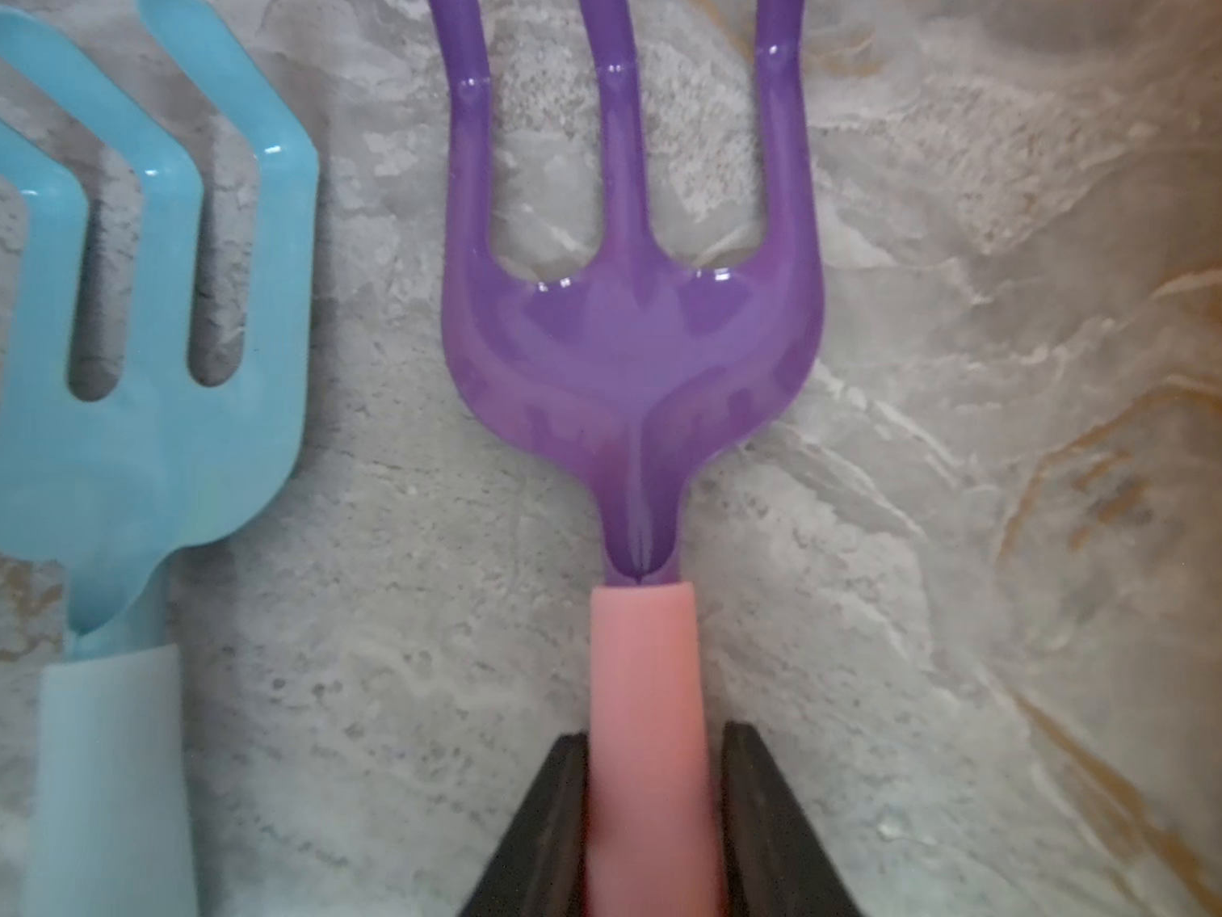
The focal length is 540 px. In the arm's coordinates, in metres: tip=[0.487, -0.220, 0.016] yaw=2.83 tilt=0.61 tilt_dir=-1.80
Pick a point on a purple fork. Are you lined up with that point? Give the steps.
Purple fork: at (623, 366)
Going straight down, the gripper lands at: (656, 750)
Error right in the picture ≈ -0.005 m
Error up in the picture ≈ 0.062 m
Picture right, in the arm's axes = (cos(yaw), sin(yaw)) = (cos(2.83), sin(2.83)) = (-0.952, 0.307)
Picture up, in the arm's axes = (-sin(yaw), cos(yaw)) = (-0.307, -0.952)
Move = error right × picture right + error up × picture up = -0.005 × (-0.952, 0.307) + 0.062 × (-0.307, -0.952) = (-0.014, -0.061) m
Target = tip + move = (0.487, -0.220) + (-0.014, -0.061) = (0.473, -0.281) m
Distance to move = √((-0.014)² + (-0.061)²) = 0.063 m
Lined up (within 0.02 m)? 0.063 ≥ 0.02, so no
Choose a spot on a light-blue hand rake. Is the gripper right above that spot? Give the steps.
Light-blue hand rake: at (139, 474)
Going straight down, the gripper lands at: (656, 750)
Error right in the picture ≈ -0.097 m
Error up in the picture ≈ 0.046 m
Picture right, in the arm's axes = (cos(yaw), sin(yaw)) = (cos(2.83), sin(2.83)) = (-0.952, 0.307)
Picture up, in the arm's axes = (-sin(yaw), cos(yaw)) = (-0.307, -0.952)
Move = error right × picture right + error up × picture up = -0.097 × (-0.952, 0.307) + 0.046 × (-0.307, -0.952) = (0.078, -0.074) m
Target = tip + move = (0.487, -0.220) + (0.078, -0.074) = (0.565, -0.294) m
Distance to move = √(0.078² + (-0.074)²) = 0.108 m
Lined up (within 0.02 m)? 0.108 ≥ 0.02, so no
